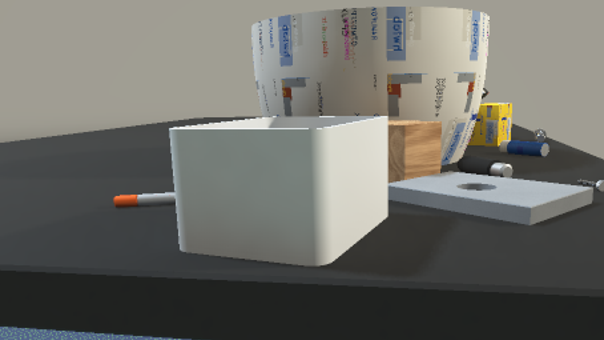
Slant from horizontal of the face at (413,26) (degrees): 90°
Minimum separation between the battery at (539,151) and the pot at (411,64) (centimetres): 3.9 cm
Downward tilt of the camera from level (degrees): 8°
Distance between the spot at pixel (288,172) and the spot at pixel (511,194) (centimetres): 15.4 cm
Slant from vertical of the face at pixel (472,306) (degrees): 0°
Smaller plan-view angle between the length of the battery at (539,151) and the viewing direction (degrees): 31°
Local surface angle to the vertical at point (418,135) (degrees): 0°
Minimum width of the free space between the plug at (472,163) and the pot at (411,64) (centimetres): 3.8 cm
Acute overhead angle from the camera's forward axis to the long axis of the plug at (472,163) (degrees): 19°
